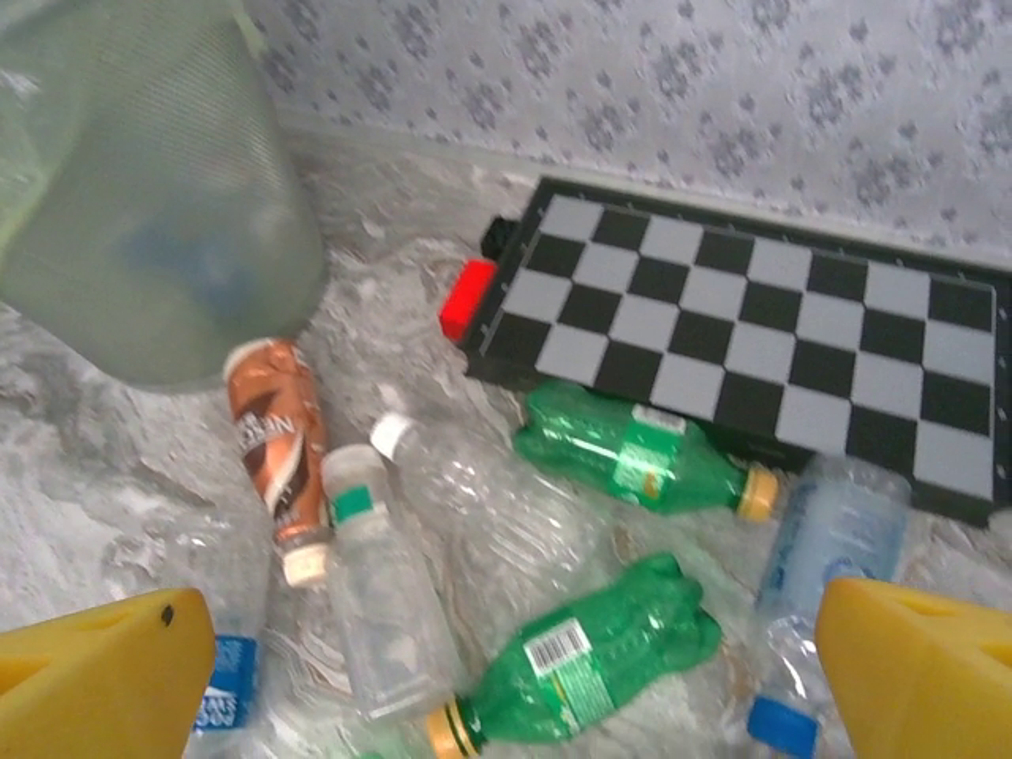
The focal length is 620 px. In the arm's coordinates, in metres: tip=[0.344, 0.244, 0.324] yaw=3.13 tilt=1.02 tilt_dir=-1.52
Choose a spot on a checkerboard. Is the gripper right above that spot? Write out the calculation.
Checkerboard: pixel (802, 340)
Going straight down, the gripper lands at: (565, 730)
Offset right in the picture ~ 0.172 m
Offset up in the picture ~ 0.225 m
Picture right, in the arm's axes = (cos(yaw), sin(yaw)) = (cos(3.13), sin(3.13)) = (-1.000, 0.012)
Picture up, in the arm's axes = (-sin(yaw), cos(yaw)) = (-0.012, -1.000)
Move = offset right * picture right + offset up * picture up = 0.172 * (-1.000, 0.012) + 0.225 * (-0.012, -1.000) = (-0.175, -0.223) m
Target = tip + move = (0.344, 0.244) + (-0.175, -0.223) = (0.169, 0.021) m
Length of the move = sqrt((-0.175)**2 + (-0.223)**2) = 0.283 m
Lined up (within 0.02 m)? 0.283 >= 0.02, so no
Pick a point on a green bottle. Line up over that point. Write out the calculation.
Green bottle: pixel (577, 663)
Going straight down, the gripper lands at: (565, 730)
Offset right in the picture ~ 0.008 m
Offset up in the picture ~ 0.028 m
Picture right, in the arm's axes = (cos(yaw), sin(yaw)) = (cos(3.13), sin(3.13)) = (-1.000, 0.012)
Picture up, in the arm's axes = (-sin(yaw), cos(yaw)) = (-0.012, -1.000)
Move = offset right * picture right + offset up * picture up = 0.008 * (-1.000, 0.012) + 0.028 * (-0.012, -1.000) = (-0.008, -0.028) m
Target = tip + move = (0.344, 0.244) + (-0.008, -0.028) = (0.336, 0.216) m
Length of the move = sqrt((-0.008)**2 + (-0.028)**2) = 0.029 m
Lined up to begin with (within 0.02 m)? 0.029 >= 0.02, so no
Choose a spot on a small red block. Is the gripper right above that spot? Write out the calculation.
Small red block: pixel (465, 296)
Going straight down, the gripper lands at: (565, 730)
Offset right in the picture ~ -0.058 m
Offset up in the picture ~ 0.289 m
Picture right, in the arm's axes = (cos(yaw), sin(yaw)) = (cos(3.13), sin(3.13)) = (-1.000, 0.012)
Picture up, in the arm's axes = (-sin(yaw), cos(yaw)) = (-0.012, -1.000)
Move = offset right * picture right + offset up * picture up = -0.058 * (-1.000, 0.012) + 0.289 * (-0.012, -1.000) = (0.055, -0.290) m
Target = tip + move = (0.344, 0.244) + (0.055, -0.290) = (0.399, -0.046) m
Length of the move = sqrt(0.055**2 + (-0.290)**2) = 0.295 m
Lined up (within 0.02 m)? 0.295 >= 0.02, so no
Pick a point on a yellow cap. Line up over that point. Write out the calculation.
Yellow cap: pixel (761, 486)
Going straight down, the gripper lands at: (565, 730)
Offset right in the picture ~ 0.122 m
Offset up in the picture ~ 0.123 m
Picture right, in the arm's axes = (cos(yaw), sin(yaw)) = (cos(3.13), sin(3.13)) = (-1.000, 0.012)
Picture up, in the arm's axes = (-sin(yaw), cos(yaw)) = (-0.012, -1.000)
Move = offset right * picture right + offset up * picture up = 0.122 * (-1.000, 0.012) + 0.123 * (-0.012, -1.000) = (-0.123, -0.122) m
Target = tip + move = (0.344, 0.244) + (-0.123, -0.122) = (0.221, 0.122) m
Length of the move = sqrt((-0.123)**2 + (-0.122)**2) = 0.173 m
Lined up to begin with (within 0.02 m)? 0.173 >= 0.02, so no
